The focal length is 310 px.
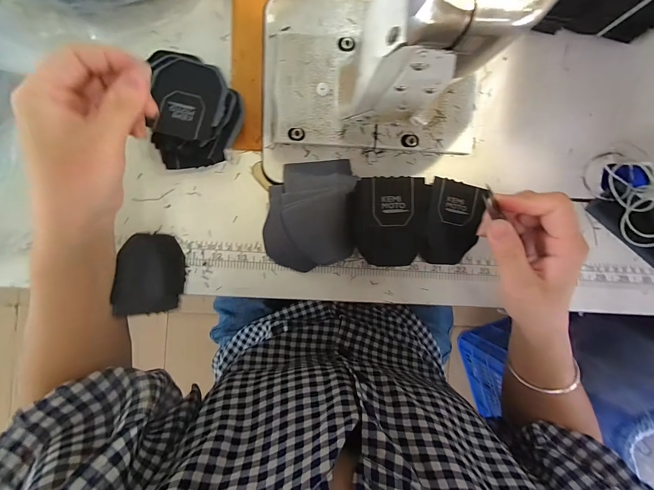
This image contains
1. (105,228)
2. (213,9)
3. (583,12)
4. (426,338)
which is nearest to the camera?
(105,228)

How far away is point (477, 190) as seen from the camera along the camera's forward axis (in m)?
0.306

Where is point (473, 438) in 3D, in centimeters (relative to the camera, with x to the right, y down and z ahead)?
(12.4, 16.4, 25.9)

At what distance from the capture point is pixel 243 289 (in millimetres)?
314

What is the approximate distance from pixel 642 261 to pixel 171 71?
1.680 ft

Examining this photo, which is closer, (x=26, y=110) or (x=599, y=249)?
(x=26, y=110)

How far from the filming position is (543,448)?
265 mm

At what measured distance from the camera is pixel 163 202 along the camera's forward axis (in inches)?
12.23

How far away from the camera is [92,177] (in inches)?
7.40

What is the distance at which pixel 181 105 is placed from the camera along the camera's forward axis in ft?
0.898

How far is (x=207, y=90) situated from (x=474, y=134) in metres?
0.262

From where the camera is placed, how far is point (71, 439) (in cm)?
21.6

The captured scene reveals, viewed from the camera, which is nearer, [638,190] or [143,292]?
[143,292]

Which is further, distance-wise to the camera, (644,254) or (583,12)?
(644,254)

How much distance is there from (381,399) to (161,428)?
189 mm

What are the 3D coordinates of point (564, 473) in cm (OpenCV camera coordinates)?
(18.7, 17.9, 24.0)

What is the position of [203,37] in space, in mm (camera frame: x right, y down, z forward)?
(-127, -213, 314)

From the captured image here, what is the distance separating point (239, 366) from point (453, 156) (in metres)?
0.319

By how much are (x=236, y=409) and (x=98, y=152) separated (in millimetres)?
217

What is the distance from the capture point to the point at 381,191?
0.268 meters

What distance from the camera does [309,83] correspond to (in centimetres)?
29.3

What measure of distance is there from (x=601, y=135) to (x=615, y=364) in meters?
0.508

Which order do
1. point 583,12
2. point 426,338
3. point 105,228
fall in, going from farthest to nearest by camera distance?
point 426,338 > point 583,12 > point 105,228
